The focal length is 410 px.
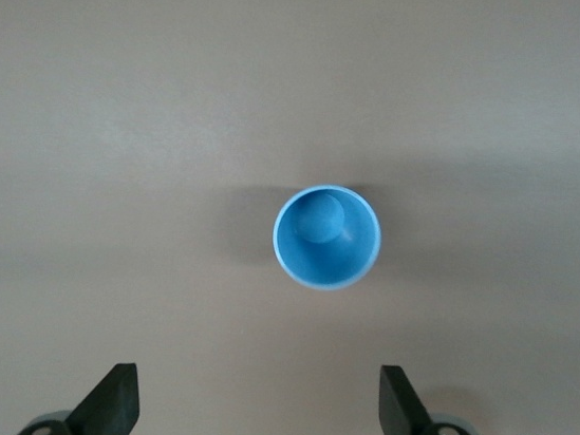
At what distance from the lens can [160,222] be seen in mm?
418

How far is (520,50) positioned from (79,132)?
0.432 metres

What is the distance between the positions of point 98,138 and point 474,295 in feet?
1.368

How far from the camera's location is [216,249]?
423 mm

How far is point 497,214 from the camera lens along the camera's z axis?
0.415 metres

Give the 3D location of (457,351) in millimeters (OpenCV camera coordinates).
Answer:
(181, 145, 437)

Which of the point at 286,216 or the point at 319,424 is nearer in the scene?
the point at 286,216

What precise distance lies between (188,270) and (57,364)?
18.8 cm

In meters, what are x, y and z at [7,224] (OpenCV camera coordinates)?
(-0.295, 0.007, 0.420)

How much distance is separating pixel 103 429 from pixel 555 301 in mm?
457

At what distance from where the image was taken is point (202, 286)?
428mm

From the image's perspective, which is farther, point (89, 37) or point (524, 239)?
point (524, 239)

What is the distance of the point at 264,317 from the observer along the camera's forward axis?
433 millimetres

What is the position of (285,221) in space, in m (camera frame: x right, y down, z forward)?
(-0.004, 0.004, 0.372)

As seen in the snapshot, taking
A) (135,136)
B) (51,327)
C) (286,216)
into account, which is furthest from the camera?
(51,327)

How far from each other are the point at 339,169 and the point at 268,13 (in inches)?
6.32

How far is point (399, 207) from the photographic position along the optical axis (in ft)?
1.362

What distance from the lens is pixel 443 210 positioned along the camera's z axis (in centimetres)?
41.5

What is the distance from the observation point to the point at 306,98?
0.400 meters

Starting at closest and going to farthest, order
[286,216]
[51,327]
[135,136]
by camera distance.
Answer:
[286,216] < [135,136] < [51,327]

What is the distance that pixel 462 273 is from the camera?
425mm

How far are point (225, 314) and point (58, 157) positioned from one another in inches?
9.17

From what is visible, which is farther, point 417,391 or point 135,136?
point 417,391
